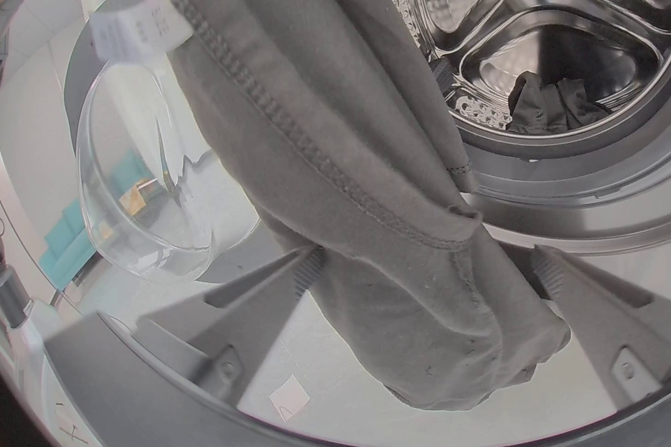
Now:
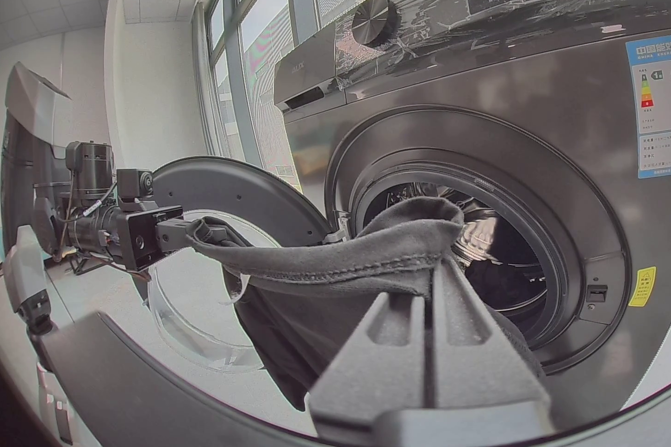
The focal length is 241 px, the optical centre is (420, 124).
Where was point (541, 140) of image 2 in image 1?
out of view
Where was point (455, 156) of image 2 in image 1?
out of view
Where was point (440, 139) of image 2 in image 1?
out of view
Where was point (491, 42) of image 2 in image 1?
out of view
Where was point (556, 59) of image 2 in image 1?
out of view
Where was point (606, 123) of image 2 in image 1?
out of view
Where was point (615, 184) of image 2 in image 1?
out of view
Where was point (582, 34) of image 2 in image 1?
out of view
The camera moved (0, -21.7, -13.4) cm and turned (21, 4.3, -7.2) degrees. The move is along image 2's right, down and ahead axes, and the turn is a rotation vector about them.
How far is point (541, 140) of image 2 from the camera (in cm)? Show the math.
Match in image 1: out of view, so can't triangulate
Estimated depth ≈ 19.3 cm
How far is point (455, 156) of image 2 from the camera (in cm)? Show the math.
Match in image 1: out of view, so can't triangulate
Estimated depth ≈ 24.8 cm
